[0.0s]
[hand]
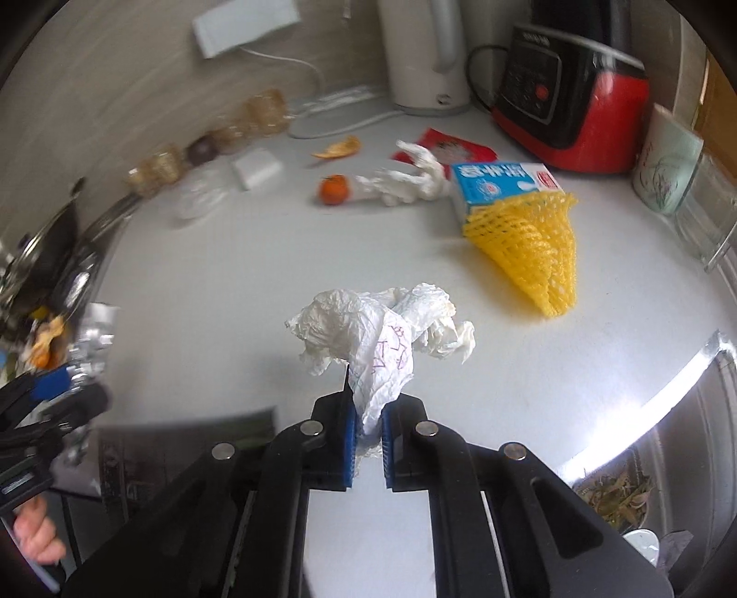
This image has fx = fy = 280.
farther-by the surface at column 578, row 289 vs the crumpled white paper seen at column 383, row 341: 10 cm
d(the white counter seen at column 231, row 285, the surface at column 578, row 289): 34 cm
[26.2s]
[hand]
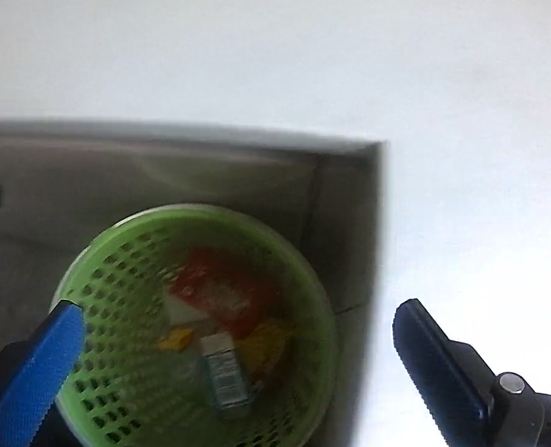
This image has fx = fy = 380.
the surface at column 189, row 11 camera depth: 21 cm
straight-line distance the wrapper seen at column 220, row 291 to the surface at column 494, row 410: 40 cm
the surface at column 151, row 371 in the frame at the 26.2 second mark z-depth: 48 cm
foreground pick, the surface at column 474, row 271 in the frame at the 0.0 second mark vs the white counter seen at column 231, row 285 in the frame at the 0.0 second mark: the surface at column 474, row 271 in the frame at the 0.0 second mark
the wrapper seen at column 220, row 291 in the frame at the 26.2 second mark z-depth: 45 cm
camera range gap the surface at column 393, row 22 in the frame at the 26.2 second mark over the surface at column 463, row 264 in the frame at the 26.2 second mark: 4 cm
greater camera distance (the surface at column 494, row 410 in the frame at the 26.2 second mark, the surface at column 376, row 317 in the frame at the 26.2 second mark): the surface at column 376, row 317 in the frame at the 26.2 second mark
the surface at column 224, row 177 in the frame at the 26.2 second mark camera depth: 28 cm
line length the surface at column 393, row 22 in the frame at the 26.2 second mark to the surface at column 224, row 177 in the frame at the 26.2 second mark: 17 cm
